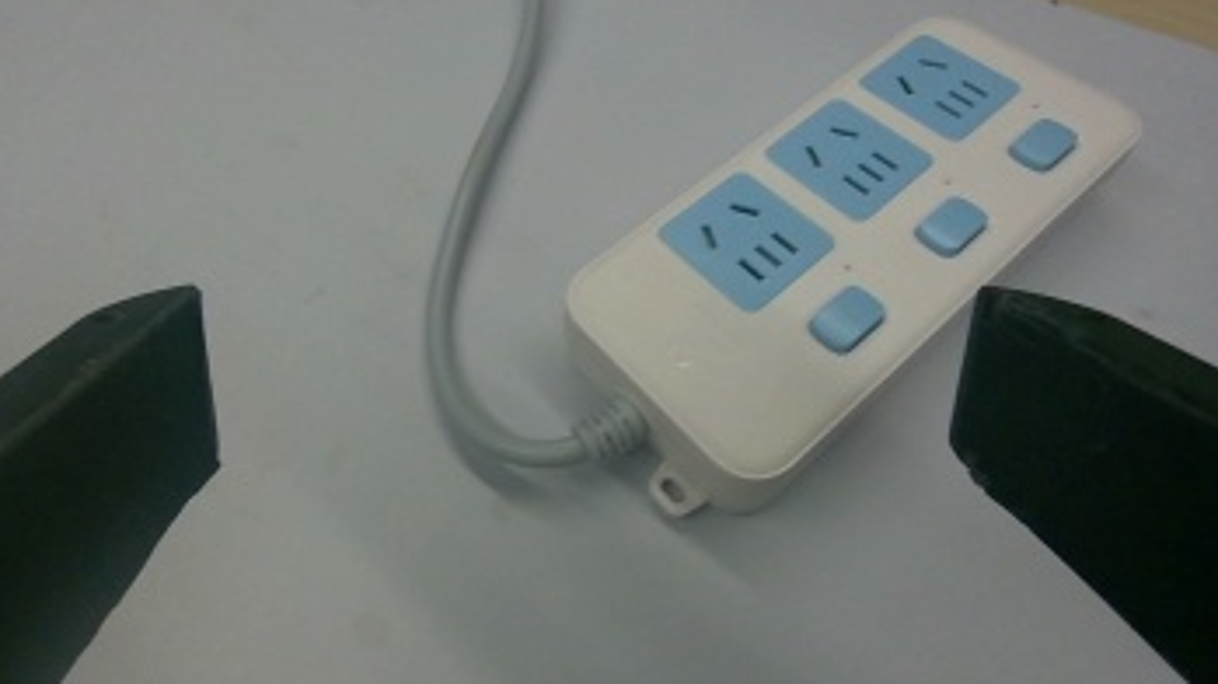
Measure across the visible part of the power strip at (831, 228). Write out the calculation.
Real size ≈ 7.3 cm
Edges: (758, 137), (923, 344)
Size in the image = √((923 - 758)² + (344 - 137)²) = 265 px
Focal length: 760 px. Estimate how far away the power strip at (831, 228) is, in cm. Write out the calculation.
Depth = focal length × real size / size in the image = 760 × 7.3 / 265 = 20.9 cm
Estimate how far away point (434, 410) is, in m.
0.213
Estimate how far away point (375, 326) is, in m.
0.230
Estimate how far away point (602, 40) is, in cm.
29.4
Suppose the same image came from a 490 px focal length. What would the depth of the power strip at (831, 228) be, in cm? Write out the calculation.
Depth = focal length × real size / size in the image = 490 × 7.3 / 265 = 13.5 cm
